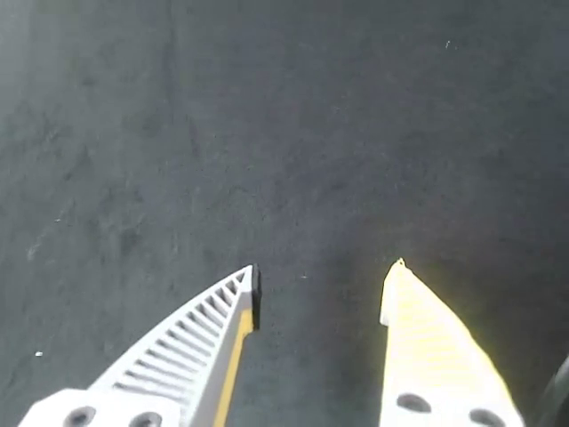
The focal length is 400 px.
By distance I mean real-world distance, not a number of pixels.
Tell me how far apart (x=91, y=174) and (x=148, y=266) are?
67 mm

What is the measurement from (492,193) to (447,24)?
0.090 m

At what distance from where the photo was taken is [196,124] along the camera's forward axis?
21.4cm

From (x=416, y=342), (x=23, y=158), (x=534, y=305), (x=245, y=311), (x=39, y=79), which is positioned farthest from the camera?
(x=39, y=79)

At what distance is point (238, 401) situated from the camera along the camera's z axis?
0.160 metres

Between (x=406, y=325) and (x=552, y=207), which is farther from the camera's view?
(x=552, y=207)

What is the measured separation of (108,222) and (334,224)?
11.5 centimetres

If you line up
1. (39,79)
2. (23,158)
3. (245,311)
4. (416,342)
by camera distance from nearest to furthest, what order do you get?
(416,342)
(245,311)
(23,158)
(39,79)

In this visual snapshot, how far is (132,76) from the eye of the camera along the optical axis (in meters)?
0.238

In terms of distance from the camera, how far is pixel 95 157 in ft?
0.734

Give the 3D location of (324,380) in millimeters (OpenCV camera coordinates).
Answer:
(19, 65, 154)

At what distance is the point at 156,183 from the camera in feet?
0.678

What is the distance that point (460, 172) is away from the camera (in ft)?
0.552

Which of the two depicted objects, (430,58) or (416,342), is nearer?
(416,342)

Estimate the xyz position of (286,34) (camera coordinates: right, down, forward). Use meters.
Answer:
(0.006, -0.095, 0.220)

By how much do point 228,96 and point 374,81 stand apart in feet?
0.248

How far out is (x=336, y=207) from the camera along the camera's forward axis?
177 mm

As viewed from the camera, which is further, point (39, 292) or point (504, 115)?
point (39, 292)

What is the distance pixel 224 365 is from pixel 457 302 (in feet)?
0.321

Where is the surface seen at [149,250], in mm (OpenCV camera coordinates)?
(-60, 20, 194)

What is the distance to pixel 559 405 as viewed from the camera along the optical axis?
132mm

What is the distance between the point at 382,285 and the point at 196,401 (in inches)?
3.98

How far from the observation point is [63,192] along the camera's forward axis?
0.724 ft
